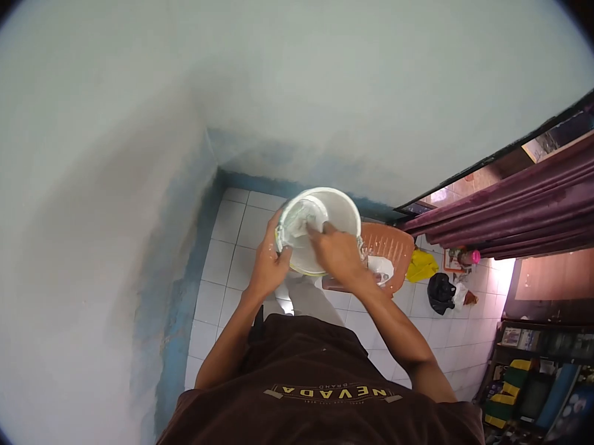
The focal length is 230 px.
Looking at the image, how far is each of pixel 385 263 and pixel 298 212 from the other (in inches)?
33.73

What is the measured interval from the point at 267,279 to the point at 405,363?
1.063 ft

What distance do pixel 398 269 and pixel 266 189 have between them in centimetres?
98.5

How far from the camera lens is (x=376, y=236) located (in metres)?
1.223

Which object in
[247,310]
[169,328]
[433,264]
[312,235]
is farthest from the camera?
[433,264]

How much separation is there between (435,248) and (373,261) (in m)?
0.915

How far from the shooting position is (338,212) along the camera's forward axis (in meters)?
0.522

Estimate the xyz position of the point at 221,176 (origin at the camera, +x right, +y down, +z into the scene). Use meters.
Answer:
(-0.462, -0.285, 1.326)

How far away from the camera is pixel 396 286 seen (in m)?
1.185

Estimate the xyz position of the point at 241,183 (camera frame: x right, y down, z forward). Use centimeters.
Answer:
(-37.4, -26.4, 149.1)

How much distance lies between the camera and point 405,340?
1.136 feet

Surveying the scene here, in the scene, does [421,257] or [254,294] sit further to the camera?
[421,257]

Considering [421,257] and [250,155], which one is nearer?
[250,155]

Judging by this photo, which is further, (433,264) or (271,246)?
(433,264)

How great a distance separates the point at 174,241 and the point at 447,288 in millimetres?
1950

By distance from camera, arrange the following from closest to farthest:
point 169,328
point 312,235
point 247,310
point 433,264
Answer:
point 247,310 < point 312,235 < point 169,328 < point 433,264

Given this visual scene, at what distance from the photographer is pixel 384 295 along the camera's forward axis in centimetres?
38.8

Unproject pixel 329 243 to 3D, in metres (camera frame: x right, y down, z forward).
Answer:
(0.060, 0.037, 0.414)

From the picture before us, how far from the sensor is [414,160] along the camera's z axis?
32.92 inches

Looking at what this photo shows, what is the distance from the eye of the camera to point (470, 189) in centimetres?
195.6

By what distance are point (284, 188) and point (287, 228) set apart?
1.003 m

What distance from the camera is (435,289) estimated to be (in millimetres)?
1545

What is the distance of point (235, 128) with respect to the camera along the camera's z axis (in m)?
0.884
